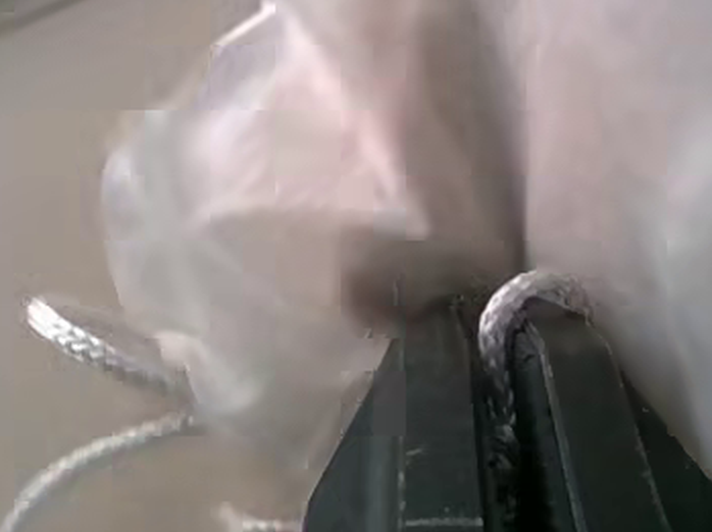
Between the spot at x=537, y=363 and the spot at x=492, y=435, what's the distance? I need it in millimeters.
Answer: 8 millimeters
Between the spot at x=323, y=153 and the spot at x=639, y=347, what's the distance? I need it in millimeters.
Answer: 42 millimeters
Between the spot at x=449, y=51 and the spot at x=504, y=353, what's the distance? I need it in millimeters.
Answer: 36 millimeters
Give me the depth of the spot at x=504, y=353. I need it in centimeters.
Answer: 7.7 centimeters
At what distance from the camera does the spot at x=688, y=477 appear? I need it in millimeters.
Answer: 64 millimeters
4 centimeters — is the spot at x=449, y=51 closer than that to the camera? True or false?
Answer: false
